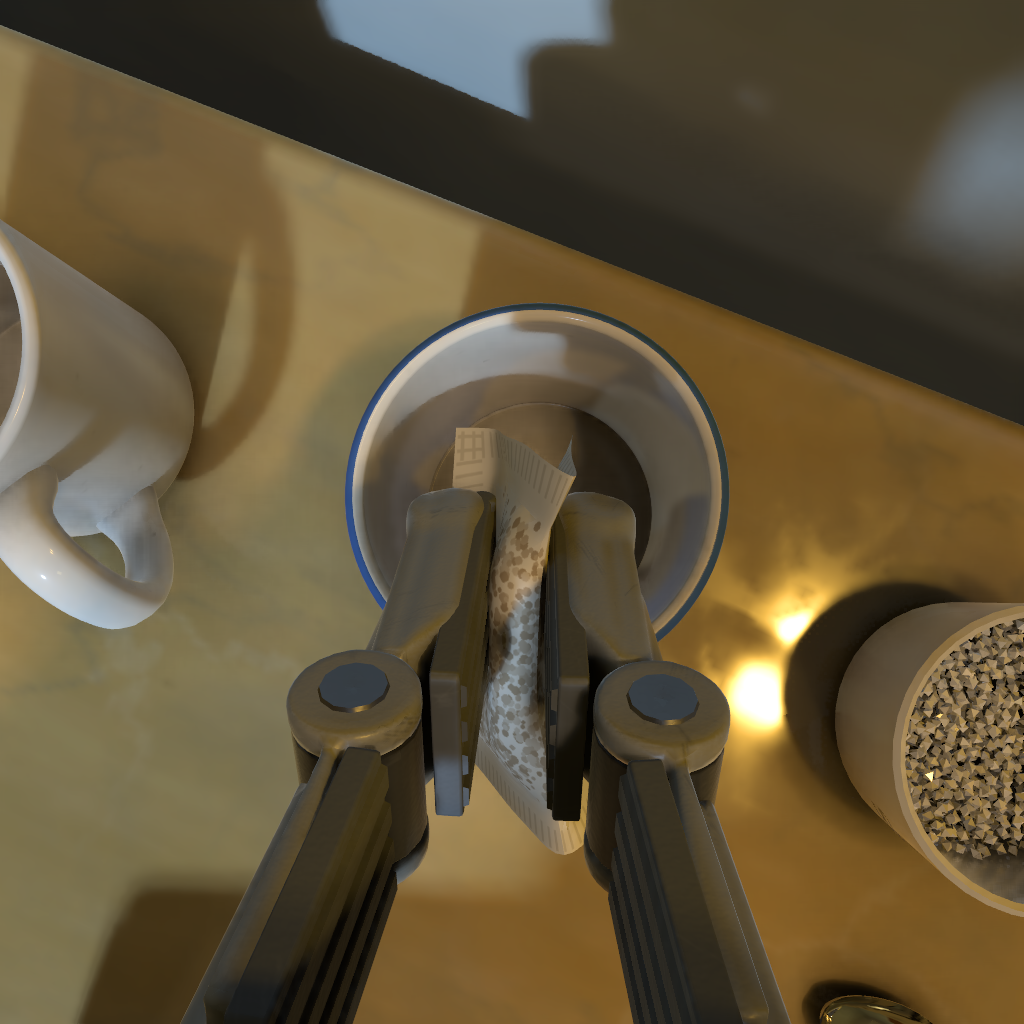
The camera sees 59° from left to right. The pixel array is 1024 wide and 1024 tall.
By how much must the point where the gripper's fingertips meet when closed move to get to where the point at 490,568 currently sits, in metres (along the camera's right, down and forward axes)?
(-0.004, -0.006, 0.001)

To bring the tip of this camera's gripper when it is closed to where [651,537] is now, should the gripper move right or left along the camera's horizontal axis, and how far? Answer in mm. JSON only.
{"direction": "right", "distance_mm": 40}

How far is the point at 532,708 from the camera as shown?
13.3 centimetres

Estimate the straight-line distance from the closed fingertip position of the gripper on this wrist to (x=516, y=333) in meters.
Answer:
0.083

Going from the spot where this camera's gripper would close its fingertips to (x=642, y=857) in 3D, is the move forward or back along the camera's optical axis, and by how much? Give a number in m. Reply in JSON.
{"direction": "back", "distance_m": 0.050}

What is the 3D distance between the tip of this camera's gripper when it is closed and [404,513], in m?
0.108

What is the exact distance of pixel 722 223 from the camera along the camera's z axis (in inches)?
13.43

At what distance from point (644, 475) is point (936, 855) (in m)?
0.126

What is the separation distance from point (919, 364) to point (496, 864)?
0.880 feet

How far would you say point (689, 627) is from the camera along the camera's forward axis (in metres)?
0.280

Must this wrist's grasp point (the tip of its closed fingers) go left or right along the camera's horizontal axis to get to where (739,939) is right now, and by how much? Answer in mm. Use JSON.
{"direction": "right", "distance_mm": 18}

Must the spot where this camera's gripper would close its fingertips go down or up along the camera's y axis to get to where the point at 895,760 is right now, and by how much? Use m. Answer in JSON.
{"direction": "down", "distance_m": 0.046}

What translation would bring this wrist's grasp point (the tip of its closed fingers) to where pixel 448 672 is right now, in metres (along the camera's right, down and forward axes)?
(-0.008, 0.004, -0.030)

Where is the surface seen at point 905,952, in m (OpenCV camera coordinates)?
(0.118, 0.132, 0.272)

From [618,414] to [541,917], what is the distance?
6.05 inches

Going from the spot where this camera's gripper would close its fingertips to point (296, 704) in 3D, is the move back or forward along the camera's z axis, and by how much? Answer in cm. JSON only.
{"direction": "back", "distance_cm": 3.7}

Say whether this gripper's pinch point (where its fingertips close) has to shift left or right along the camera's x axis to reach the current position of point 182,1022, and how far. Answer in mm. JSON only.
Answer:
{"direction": "left", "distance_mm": 29}

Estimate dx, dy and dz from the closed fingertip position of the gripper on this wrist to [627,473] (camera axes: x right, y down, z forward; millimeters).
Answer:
(34, -26, 140)

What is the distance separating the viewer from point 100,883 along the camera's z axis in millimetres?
282

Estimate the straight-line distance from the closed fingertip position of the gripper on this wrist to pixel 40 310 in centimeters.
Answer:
13.2
